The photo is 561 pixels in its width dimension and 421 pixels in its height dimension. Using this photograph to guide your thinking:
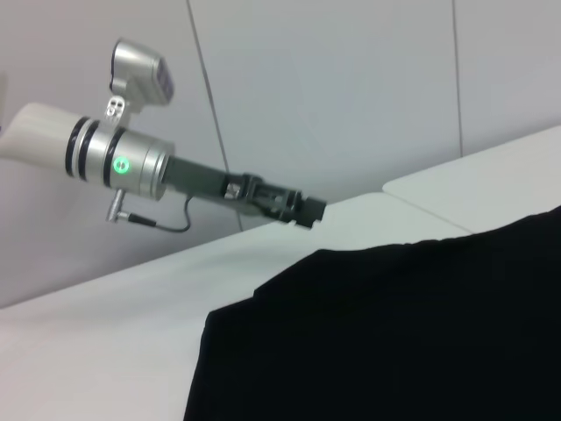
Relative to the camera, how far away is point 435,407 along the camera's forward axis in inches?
15.22

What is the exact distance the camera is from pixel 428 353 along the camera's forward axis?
440mm

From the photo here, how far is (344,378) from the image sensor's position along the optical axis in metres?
0.429

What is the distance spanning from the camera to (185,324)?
0.565 meters

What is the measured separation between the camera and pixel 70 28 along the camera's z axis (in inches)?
25.78

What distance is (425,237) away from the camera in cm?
64.5

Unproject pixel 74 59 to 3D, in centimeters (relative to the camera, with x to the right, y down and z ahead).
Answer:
(-26.3, -19.0, 66.8)

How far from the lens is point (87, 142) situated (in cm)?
47.3

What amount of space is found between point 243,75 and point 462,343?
47.1cm

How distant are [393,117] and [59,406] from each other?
2.023 ft

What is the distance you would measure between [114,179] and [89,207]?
0.266 metres

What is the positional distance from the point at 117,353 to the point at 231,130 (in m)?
0.355

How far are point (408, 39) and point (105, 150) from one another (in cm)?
52.3

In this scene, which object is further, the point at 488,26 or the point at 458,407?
the point at 488,26

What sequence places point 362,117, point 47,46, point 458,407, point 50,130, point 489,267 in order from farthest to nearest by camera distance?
point 362,117 > point 47,46 > point 489,267 > point 50,130 > point 458,407

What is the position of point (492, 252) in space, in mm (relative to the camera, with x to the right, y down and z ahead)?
(221, 43, 572)

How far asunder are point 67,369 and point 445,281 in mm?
384

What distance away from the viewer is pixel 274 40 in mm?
742

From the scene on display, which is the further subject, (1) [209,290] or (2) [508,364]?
(1) [209,290]

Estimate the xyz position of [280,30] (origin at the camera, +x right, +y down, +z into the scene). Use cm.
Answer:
(-0.8, -25.2, 73.9)

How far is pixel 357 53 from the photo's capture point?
0.790 meters

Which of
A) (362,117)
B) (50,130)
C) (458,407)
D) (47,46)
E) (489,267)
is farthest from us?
(362,117)
